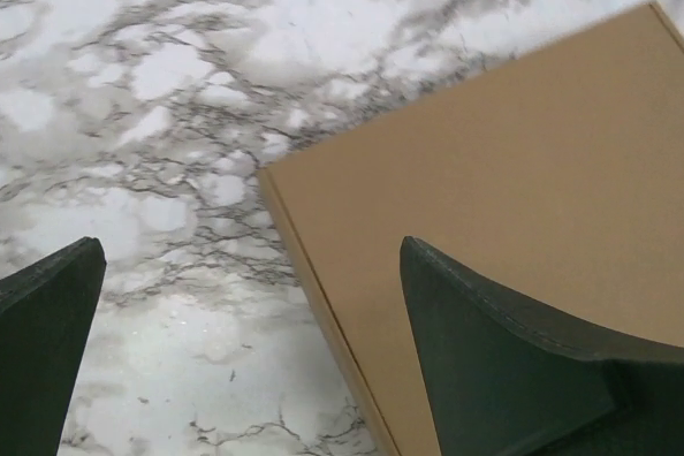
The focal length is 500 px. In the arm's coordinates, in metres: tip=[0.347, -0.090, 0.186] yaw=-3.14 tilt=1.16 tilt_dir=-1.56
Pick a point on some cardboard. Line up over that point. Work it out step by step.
Cardboard: at (569, 168)
Going straight down, the gripper lands at: (264, 292)
Offset right in the picture ~ 0.167 m
Offset up in the picture ~ 0.060 m
Picture right, in the arm's axes = (cos(yaw), sin(yaw)) = (cos(-3.14), sin(-3.14)) = (-1.000, -0.002)
Picture up, in the arm's axes = (-sin(yaw), cos(yaw)) = (0.002, -1.000)
Move = offset right * picture right + offset up * picture up = 0.167 * (-1.000, -0.002) + 0.060 * (0.002, -1.000) = (-0.167, -0.060) m
New position = tip + move = (0.347, -0.090) + (-0.167, -0.060) = (0.180, -0.150) m
Distance to move = sqrt((-0.167)**2 + (-0.060)**2) = 0.177 m
Already lined up (within 0.02 m)? 0.177 >= 0.02, so no
